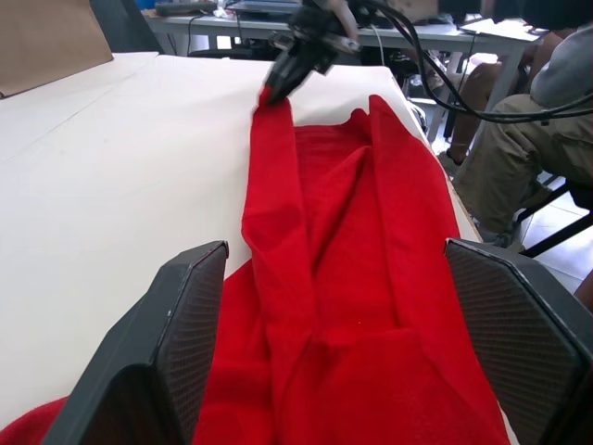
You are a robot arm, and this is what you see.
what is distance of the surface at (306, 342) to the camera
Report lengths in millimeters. I'd estimate 166 mm.
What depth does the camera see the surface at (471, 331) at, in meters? Approximately 0.087 m.
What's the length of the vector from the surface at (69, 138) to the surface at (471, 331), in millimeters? Approximately 453 mm.
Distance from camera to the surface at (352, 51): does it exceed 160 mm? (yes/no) Yes.
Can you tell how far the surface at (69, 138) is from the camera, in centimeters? The depth is 40.6 cm.
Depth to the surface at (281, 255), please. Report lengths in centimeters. It's roughly 21.2 cm from the lens.
